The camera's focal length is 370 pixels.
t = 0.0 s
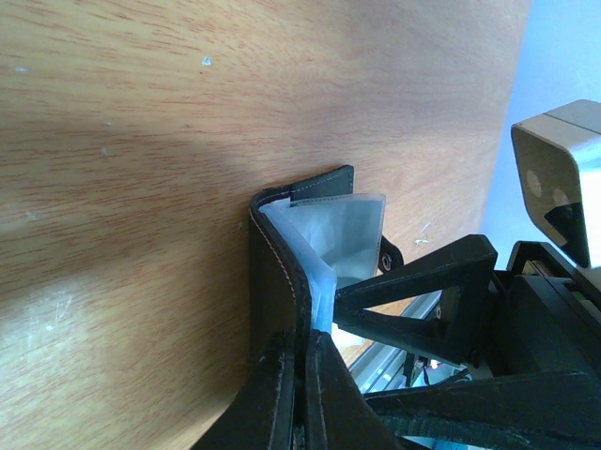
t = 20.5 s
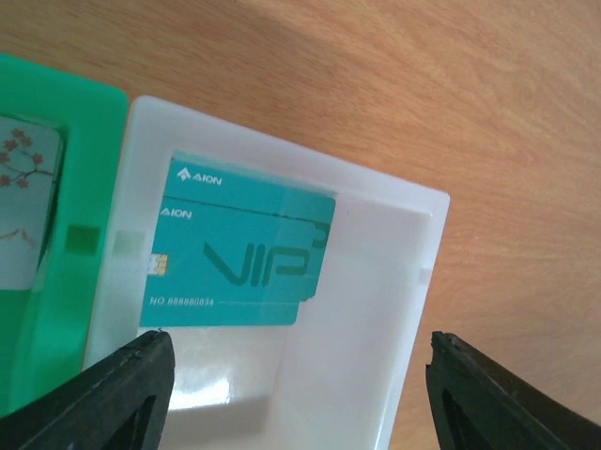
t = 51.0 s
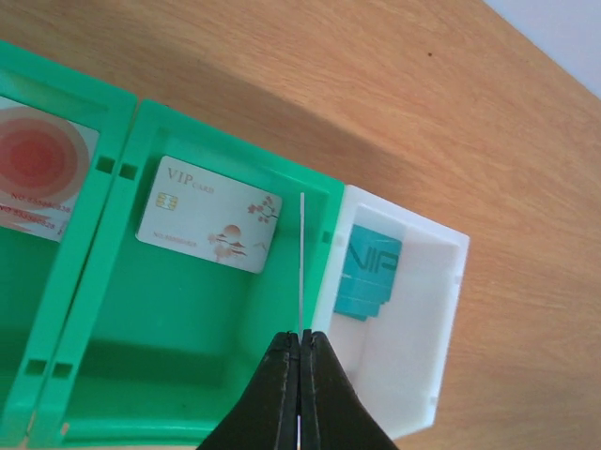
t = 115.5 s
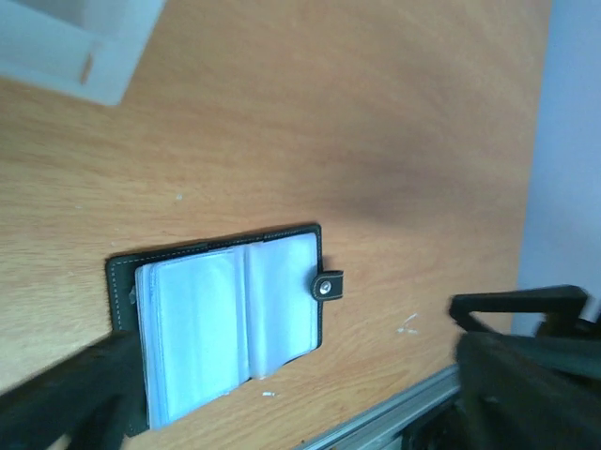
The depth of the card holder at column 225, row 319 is 23 centimetres.
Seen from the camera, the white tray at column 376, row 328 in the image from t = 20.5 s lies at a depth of 16 centimetres.
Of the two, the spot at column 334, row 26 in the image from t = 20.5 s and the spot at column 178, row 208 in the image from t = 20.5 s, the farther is the spot at column 334, row 26 in the image from t = 20.5 s.
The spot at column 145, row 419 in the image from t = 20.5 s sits 9 centimetres from the camera.
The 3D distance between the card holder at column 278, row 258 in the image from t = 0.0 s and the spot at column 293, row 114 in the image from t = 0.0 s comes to 7 centimetres.
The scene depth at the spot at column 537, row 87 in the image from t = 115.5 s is 62 centimetres.
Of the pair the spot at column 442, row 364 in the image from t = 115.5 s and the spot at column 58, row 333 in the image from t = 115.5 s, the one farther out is the spot at column 442, row 364 in the image from t = 115.5 s.
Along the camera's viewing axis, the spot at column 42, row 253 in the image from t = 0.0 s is 9 centimetres out.
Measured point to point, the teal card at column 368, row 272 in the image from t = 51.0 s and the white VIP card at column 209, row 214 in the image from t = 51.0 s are 14 centimetres apart.
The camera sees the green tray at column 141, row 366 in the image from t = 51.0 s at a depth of 24 centimetres.
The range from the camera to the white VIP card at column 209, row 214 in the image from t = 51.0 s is 24 centimetres.
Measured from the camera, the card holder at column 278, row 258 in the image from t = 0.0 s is 11 centimetres away.
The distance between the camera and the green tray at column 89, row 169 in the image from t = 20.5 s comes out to 8 centimetres.
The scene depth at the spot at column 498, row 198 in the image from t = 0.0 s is 68 centimetres.
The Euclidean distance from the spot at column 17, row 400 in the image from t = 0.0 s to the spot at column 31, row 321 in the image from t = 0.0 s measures 2 centimetres.
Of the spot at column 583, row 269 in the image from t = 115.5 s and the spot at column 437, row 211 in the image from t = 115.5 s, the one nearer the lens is the spot at column 437, row 211 in the image from t = 115.5 s.
